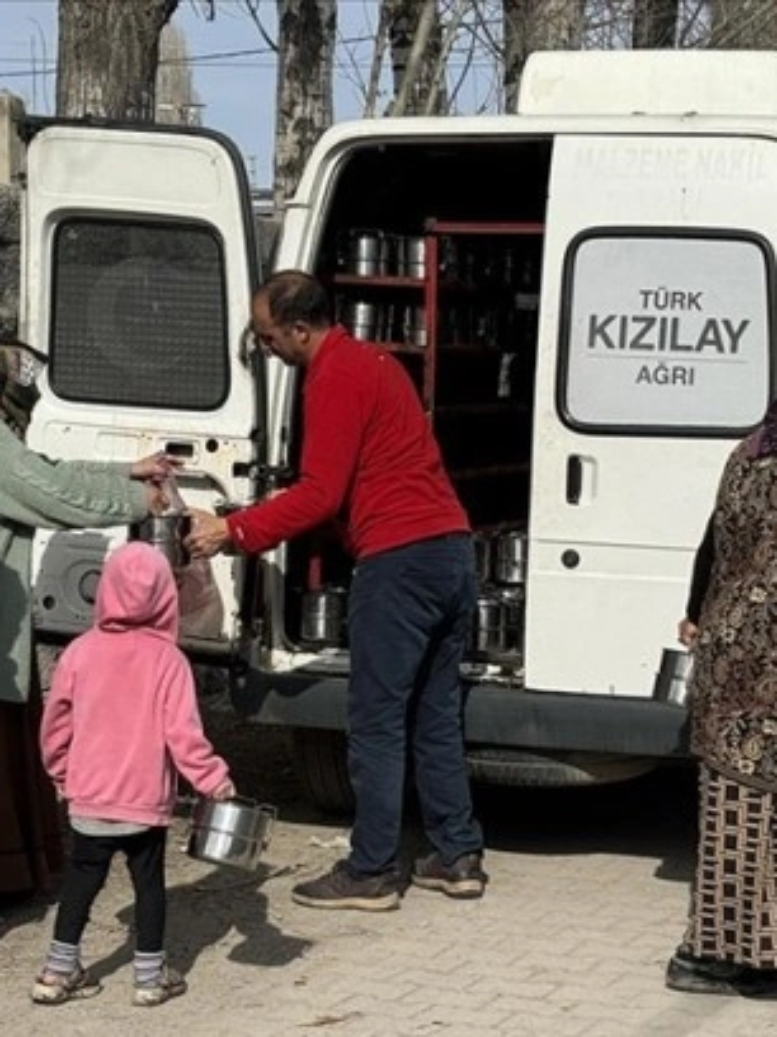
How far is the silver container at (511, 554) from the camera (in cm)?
790.2
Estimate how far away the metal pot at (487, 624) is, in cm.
754.3
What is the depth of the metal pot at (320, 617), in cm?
757.8
